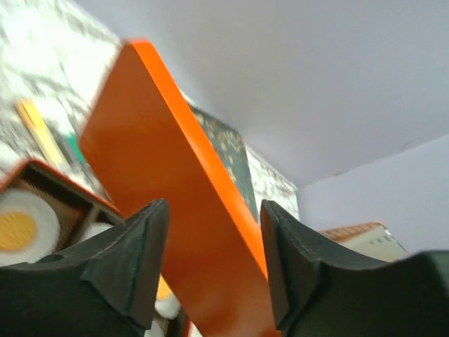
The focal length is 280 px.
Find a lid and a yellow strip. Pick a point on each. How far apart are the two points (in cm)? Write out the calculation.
Lid: at (175, 196), depth ≈ 22.4 cm
Yellow strip: at (35, 126), depth ≈ 39.0 cm
Offset across the image ≈ 24.8 cm
Depth offset = 39.0 - 22.4 = 16.6 cm
Total distance = √(offset across the image² + depth offset²) = √(24.8² + 16.6²) = 29.8 cm
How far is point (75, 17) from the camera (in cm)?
53.8
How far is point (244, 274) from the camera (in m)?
0.213
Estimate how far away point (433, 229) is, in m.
0.762
